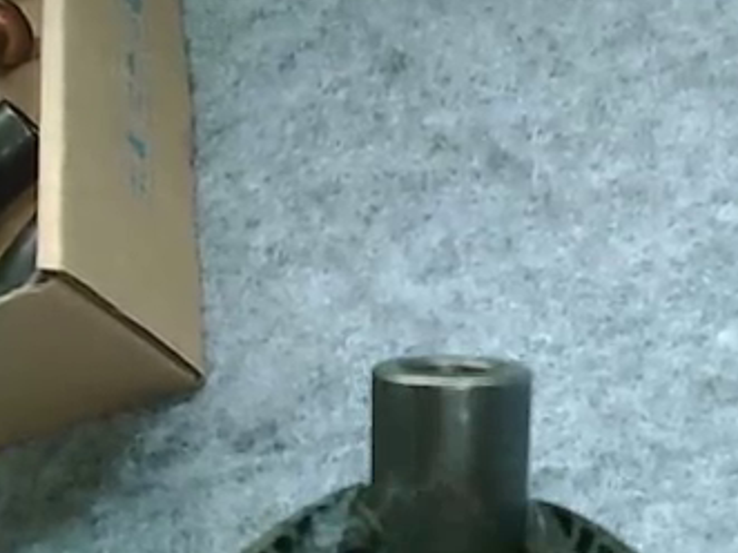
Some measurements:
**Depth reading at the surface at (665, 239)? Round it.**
0.20 meters

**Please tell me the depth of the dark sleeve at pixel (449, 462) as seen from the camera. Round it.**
0.11 meters

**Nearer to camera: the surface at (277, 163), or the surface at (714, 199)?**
The surface at (714, 199)

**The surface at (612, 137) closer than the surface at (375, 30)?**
Yes

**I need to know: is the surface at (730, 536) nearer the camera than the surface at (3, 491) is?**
Yes

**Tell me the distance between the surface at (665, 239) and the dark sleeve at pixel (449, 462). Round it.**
0.11 meters

